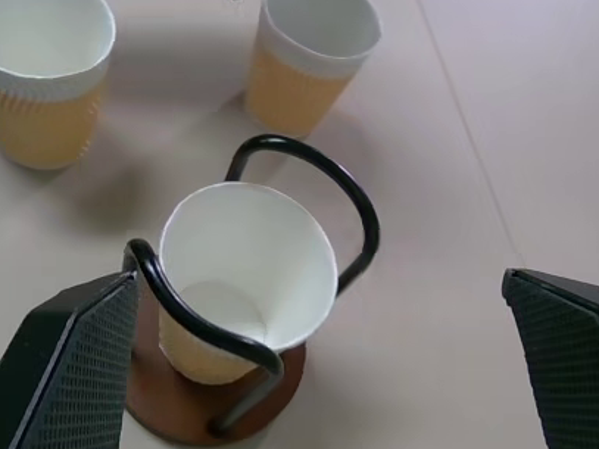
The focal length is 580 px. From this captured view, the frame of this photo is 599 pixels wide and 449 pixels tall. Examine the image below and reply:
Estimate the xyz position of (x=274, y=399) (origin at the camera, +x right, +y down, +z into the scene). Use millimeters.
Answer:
(-13, 90, 297)

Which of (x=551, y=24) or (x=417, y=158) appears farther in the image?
(x=551, y=24)

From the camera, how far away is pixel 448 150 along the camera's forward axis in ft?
1.446

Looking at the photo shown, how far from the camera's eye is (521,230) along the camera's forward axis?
426 mm

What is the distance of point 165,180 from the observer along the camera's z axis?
34.7 cm

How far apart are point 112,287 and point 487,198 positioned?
0.379m

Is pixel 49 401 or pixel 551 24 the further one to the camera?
pixel 551 24

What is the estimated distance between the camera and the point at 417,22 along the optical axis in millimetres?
505

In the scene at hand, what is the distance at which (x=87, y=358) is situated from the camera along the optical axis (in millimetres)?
76

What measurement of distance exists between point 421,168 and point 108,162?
0.714 ft

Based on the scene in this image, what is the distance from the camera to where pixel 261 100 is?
372 mm

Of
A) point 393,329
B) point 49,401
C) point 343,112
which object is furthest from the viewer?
point 343,112

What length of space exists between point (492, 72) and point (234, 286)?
321 millimetres

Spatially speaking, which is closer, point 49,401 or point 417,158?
point 49,401

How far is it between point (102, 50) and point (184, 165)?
91 mm

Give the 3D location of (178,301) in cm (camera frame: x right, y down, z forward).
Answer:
(-3.9, 2.5, 18.3)

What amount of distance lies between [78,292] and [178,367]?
20.1 cm

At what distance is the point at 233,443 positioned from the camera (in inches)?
11.20

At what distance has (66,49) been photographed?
0.301 meters

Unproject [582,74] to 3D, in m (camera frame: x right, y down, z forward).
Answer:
(0.260, -0.138, 0.551)

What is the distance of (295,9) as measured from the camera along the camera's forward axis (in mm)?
366

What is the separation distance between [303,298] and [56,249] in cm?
14.5

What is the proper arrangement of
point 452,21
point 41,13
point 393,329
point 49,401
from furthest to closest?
1. point 452,21
2. point 393,329
3. point 41,13
4. point 49,401
